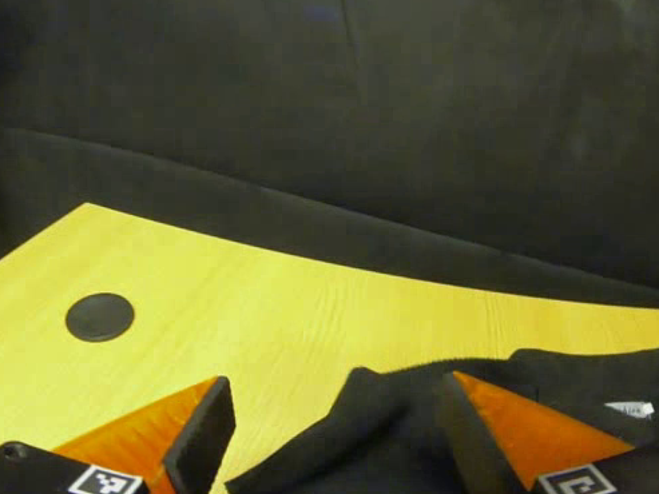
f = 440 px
I'd like to know the distance between point [206, 398] and the black cloth wall at [427, 115].
Options: 13.2 cm | 35.0 cm | 21.5 cm | 57.1 cm
35.0 cm
I'd like to know the distance between point [274, 243] and point [623, 322].
Options: 40.2 cm | 21.6 cm
40.2 cm
I'd like to know the distance between point [75, 239] and point [521, 58].
Options: 43.6 cm | 20.5 cm
43.6 cm
I'd like to know the distance between point [421, 140] and point [536, 180].
Options: 12.4 cm | 5.8 cm
12.4 cm
Distance of the black cloth wall at [427, 115] from the lens?
Options: 38.1 cm | 77.5 cm | 157.5 cm
38.1 cm
